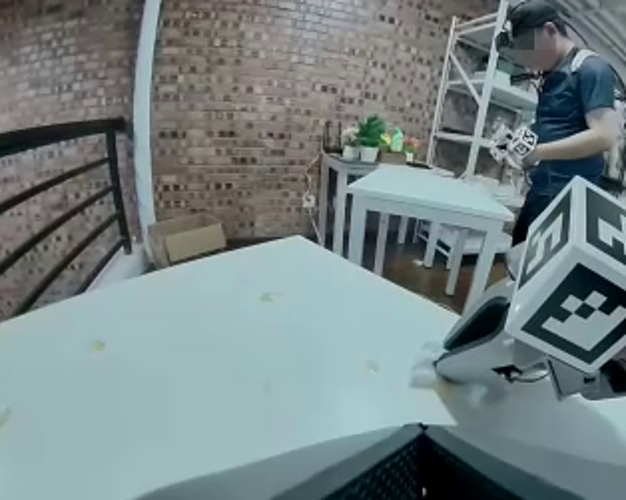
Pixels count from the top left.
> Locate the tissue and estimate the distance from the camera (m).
(x=429, y=369), 0.24 meters
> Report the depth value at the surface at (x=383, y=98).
2.22 meters
